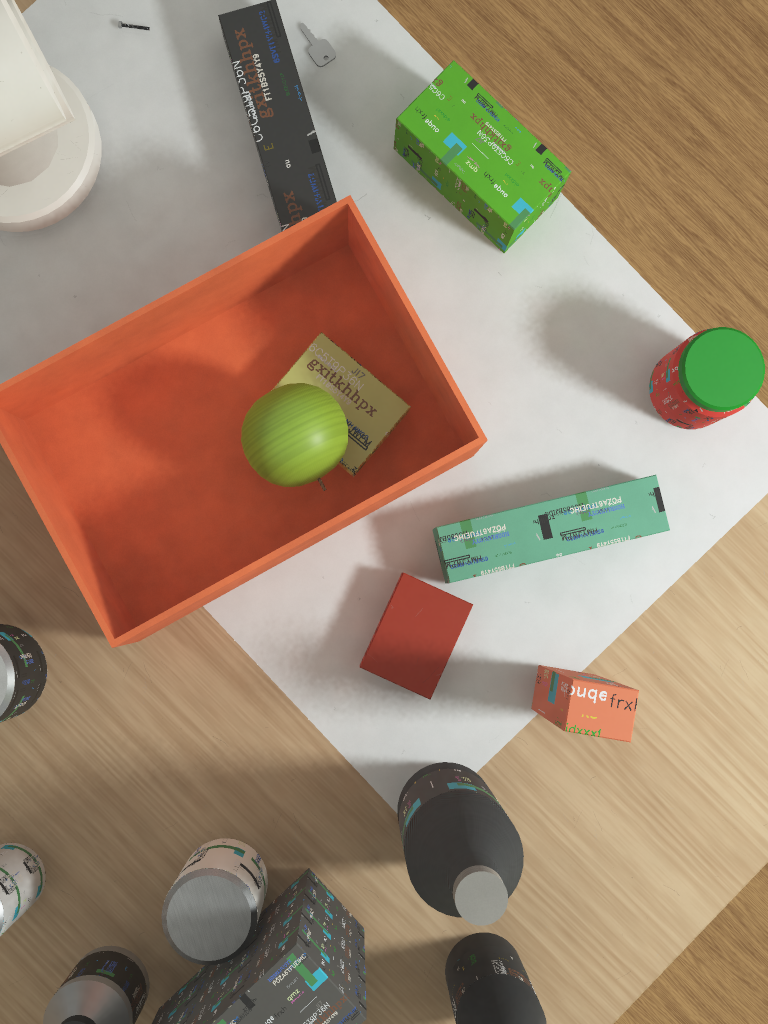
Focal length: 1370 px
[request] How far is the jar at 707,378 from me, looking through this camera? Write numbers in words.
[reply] ninety-eight centimetres
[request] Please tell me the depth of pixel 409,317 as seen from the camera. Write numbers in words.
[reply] ninety-eight centimetres
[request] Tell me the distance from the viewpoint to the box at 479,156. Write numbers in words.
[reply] one hundred two centimetres
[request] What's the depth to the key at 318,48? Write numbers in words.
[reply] one hundred ten centimetres
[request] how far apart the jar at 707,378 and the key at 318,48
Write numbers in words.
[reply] forty-one centimetres
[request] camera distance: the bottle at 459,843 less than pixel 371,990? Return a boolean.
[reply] true
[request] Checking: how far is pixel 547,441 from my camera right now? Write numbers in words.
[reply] one hundred nine centimetres
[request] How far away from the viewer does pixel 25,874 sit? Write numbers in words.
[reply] one hundred centimetres
